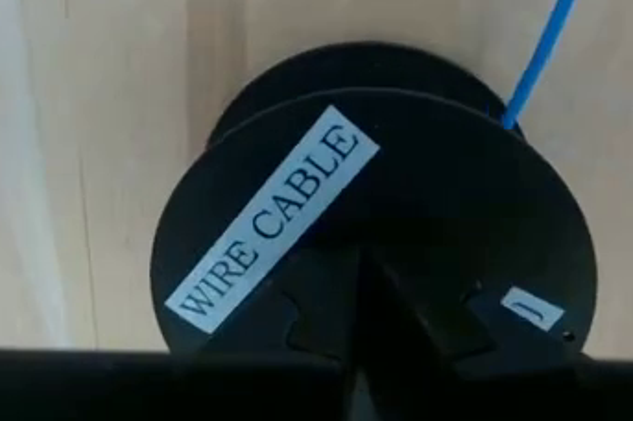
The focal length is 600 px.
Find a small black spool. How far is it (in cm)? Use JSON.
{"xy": [453, 229], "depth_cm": 8.7}
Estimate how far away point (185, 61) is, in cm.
11.5
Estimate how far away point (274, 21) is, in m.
0.111
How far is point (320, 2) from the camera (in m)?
0.109
